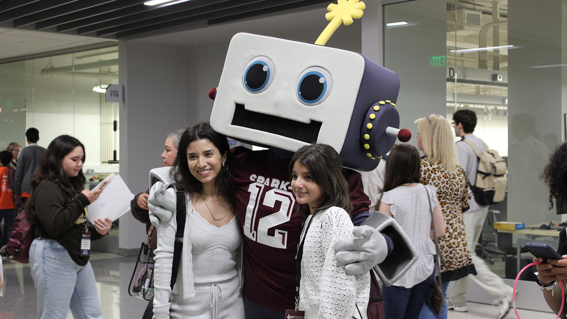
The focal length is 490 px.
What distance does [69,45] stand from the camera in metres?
7.25

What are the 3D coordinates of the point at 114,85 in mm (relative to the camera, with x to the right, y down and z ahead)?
(-2233, -978, 6441)

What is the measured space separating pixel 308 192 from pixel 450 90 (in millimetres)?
3593

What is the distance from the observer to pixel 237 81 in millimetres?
1763

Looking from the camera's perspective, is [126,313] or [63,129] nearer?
[126,313]

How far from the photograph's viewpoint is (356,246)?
54.7 inches

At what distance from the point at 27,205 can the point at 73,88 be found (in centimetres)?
567

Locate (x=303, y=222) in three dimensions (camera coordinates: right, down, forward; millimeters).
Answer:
(68, 214, 1643)

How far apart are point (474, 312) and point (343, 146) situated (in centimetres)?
332

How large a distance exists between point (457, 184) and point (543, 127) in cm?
170

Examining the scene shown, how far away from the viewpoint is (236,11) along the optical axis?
527cm

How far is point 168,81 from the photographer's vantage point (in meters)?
6.91

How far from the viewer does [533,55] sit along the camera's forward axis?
4.41 metres

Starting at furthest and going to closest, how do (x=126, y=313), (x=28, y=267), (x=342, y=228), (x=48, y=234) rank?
(x=28, y=267) > (x=126, y=313) > (x=48, y=234) > (x=342, y=228)

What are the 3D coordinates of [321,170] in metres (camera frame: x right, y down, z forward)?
(0.12, 0.04, 1.50)

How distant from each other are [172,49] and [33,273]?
4.87 metres

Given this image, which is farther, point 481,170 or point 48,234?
point 481,170

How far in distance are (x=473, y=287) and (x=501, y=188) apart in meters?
0.98

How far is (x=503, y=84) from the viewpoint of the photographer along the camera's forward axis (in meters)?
4.54

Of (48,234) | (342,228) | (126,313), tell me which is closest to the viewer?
(342,228)

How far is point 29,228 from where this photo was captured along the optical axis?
8.75 ft

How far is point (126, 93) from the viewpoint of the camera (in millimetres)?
6480

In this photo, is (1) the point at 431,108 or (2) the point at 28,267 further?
(2) the point at 28,267
